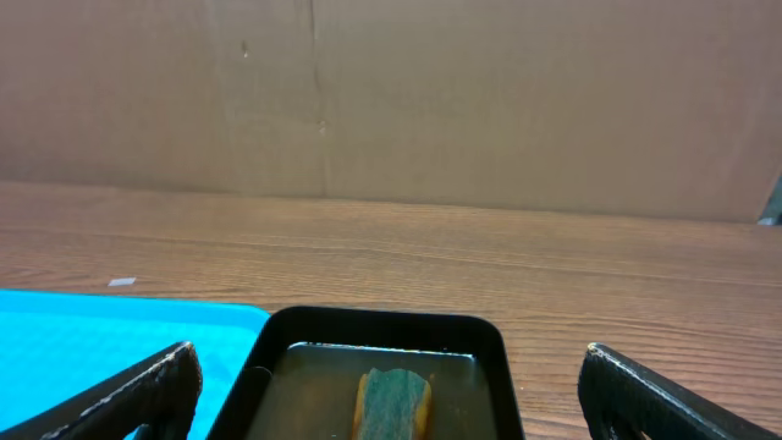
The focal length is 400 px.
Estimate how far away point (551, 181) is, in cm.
60.7
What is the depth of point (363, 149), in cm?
61.5
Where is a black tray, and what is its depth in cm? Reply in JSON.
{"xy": [380, 326], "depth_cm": 33.4}
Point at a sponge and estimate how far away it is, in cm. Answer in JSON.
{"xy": [394, 401], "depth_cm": 26.3}
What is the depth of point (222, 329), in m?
0.367
